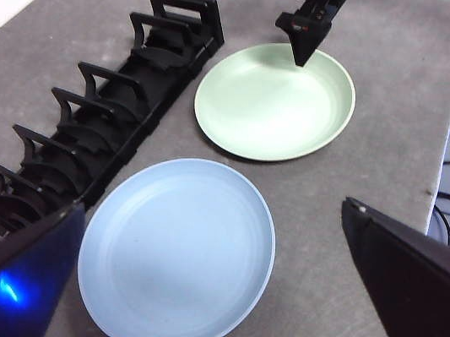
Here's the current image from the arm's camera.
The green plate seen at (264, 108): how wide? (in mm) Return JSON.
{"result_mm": 200}
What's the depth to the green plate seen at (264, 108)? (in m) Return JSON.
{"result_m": 0.501}
